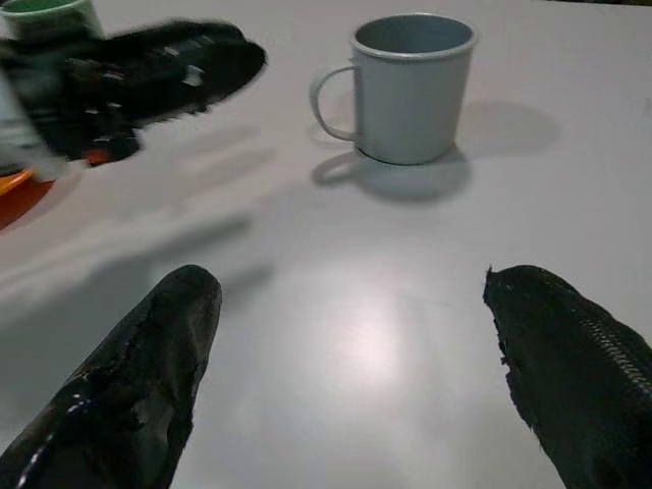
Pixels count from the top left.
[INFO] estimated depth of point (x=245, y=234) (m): 0.276
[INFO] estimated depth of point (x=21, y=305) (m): 0.250
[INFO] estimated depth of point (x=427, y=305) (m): 0.226
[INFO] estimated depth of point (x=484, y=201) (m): 0.280
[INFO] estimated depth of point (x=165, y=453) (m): 0.070
